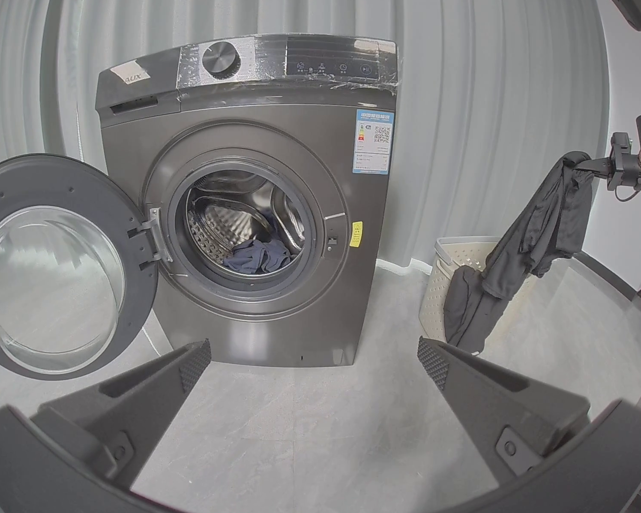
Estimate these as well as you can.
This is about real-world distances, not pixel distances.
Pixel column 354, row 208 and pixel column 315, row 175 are 9.5 cm apart.
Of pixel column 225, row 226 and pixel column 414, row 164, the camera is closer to pixel column 225, row 226.
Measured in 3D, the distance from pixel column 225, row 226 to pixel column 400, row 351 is 76.3 cm.
